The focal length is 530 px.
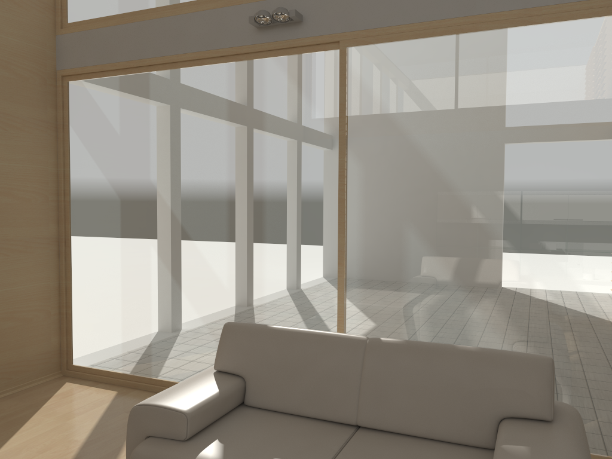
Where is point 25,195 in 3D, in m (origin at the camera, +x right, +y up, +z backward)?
(-2.32, 0.28, -4.38)

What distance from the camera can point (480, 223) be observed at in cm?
327

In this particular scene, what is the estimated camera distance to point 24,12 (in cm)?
433

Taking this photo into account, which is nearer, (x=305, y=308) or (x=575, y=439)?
(x=575, y=439)

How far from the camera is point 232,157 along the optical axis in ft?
13.1

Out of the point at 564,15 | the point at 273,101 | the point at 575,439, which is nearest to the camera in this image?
the point at 575,439

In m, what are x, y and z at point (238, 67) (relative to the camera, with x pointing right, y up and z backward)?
(-0.50, 1.20, -3.94)

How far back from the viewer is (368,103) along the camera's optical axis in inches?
139

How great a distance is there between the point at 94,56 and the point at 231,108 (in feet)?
4.67

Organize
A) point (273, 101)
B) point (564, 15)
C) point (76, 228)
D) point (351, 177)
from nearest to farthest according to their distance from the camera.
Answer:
point (564, 15)
point (351, 177)
point (273, 101)
point (76, 228)

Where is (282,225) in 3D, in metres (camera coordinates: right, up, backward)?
(-0.17, 0.03, -3.84)

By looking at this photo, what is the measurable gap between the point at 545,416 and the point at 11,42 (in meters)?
4.53

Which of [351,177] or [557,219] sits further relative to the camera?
[351,177]

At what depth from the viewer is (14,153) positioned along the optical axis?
4.28m

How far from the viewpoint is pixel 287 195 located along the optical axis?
3818mm

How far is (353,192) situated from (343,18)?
3.83 feet

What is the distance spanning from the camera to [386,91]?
11.4ft

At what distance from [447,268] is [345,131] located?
1.13 meters

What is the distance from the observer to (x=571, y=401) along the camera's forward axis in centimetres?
311

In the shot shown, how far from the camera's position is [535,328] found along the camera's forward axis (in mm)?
3172

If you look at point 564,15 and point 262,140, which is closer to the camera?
point 564,15

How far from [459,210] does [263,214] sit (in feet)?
4.60

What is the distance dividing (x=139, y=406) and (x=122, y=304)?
2046 mm
